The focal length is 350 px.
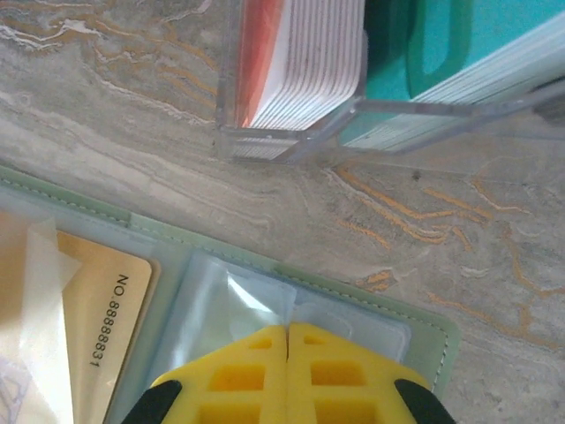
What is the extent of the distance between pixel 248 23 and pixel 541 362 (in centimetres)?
13.5

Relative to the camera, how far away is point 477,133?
106 millimetres

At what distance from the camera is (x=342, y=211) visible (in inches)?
4.10

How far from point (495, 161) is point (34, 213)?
0.14 metres

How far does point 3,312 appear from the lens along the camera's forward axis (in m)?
0.09

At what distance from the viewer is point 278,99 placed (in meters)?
0.06

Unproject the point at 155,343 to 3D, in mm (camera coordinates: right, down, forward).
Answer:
(-36, 37, 97)

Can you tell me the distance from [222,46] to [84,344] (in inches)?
3.65

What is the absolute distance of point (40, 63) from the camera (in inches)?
4.07

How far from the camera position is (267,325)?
0.321ft

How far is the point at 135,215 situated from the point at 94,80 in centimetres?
4.3

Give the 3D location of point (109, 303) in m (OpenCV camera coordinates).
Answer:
(-0.046, 0.024, 0.091)

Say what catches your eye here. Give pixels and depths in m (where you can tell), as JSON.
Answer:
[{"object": "transparent plastic card box", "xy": [291, 132]}, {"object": "credit cards", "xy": [300, 62], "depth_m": 0.050}, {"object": "empty pocket", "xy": [252, 305], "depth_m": 0.098}]

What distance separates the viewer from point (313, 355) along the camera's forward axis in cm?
7.3

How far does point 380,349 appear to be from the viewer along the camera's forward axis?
0.332 ft
